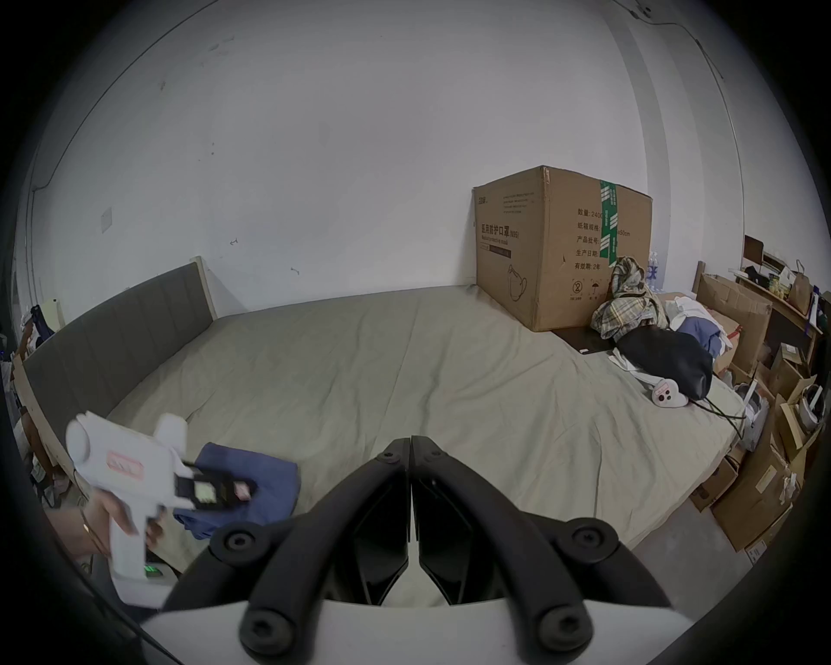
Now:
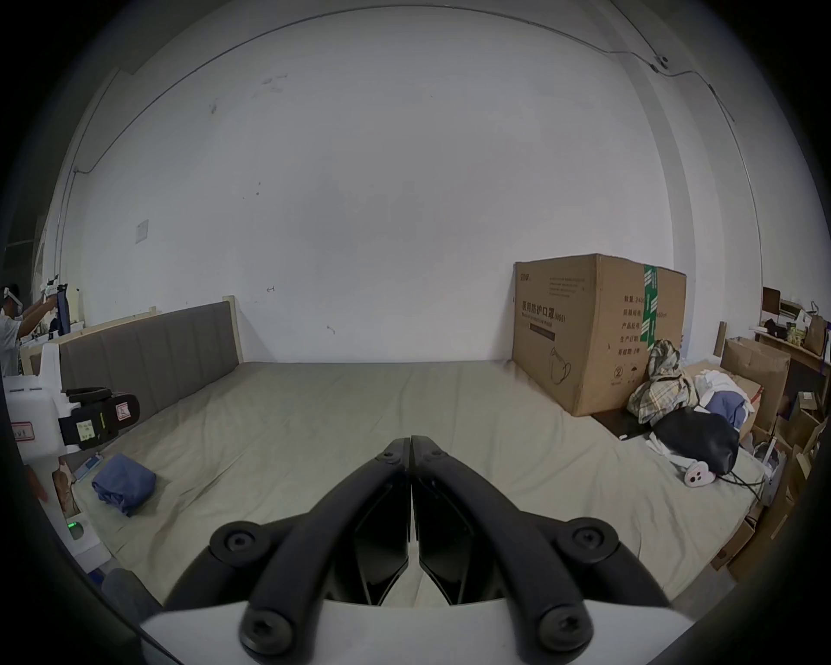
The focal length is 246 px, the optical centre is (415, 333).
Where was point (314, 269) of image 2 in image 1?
[272, 215]
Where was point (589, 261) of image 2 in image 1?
[536, 173]
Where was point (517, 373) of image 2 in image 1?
[479, 295]
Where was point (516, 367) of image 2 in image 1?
[479, 290]
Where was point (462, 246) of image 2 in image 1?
[416, 175]
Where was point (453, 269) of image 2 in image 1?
[409, 198]
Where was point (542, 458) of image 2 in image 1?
[494, 367]
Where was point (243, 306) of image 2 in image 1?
[210, 264]
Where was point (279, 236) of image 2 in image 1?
[236, 190]
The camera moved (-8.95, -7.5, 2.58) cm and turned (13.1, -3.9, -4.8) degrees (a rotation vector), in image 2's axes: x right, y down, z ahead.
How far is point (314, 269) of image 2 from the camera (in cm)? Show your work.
Same point in image 1: (272, 215)
Lens distortion: too large to triangulate
Depth by eye: about 112.1 cm
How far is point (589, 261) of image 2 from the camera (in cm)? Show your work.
Same point in image 1: (536, 173)
Lens distortion: too large to triangulate
Depth by eye: about 57.1 cm
